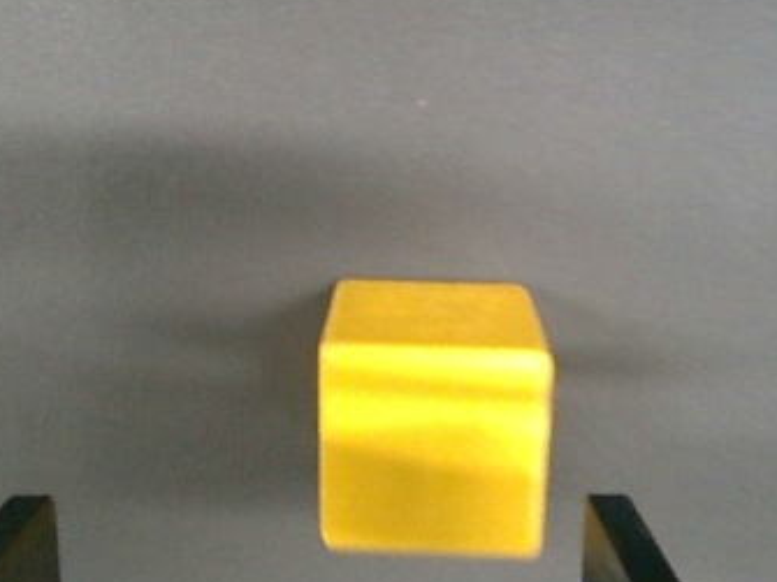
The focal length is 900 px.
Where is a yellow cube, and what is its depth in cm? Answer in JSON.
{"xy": [434, 369], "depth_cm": 17.8}
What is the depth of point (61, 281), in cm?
23.5
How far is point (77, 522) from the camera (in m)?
0.248
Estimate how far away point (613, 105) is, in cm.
22.2
